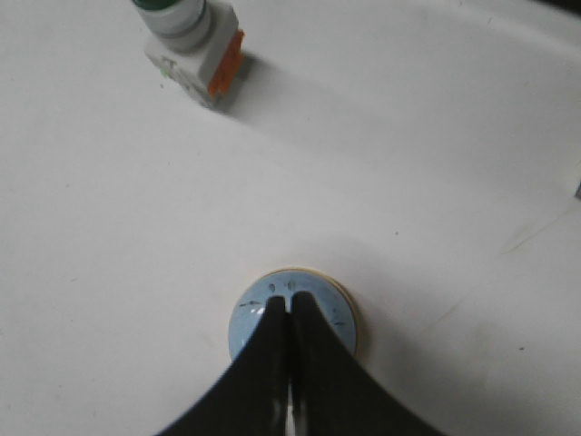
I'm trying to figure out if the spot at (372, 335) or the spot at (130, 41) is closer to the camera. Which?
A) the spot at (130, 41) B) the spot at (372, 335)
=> B)
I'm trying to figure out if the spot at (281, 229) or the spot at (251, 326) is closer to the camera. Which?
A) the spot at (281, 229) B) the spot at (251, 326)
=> B)
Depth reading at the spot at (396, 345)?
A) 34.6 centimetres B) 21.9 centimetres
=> B)
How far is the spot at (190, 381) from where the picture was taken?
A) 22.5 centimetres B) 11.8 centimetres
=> A)
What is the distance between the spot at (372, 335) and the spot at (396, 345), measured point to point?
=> 1.2 centimetres
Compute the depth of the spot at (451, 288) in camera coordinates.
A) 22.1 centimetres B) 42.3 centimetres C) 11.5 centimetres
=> A)
